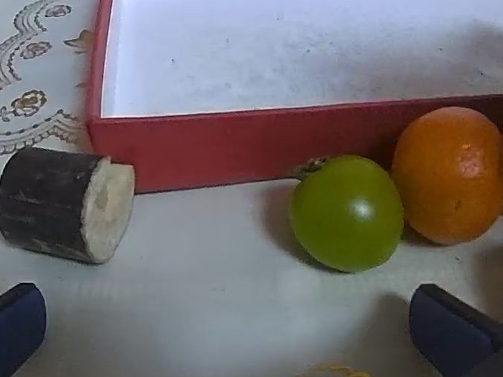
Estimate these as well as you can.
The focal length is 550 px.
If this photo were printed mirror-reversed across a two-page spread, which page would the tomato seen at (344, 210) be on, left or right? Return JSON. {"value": "left"}
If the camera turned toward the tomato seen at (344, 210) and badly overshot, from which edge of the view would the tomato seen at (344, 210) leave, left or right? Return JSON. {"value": "left"}
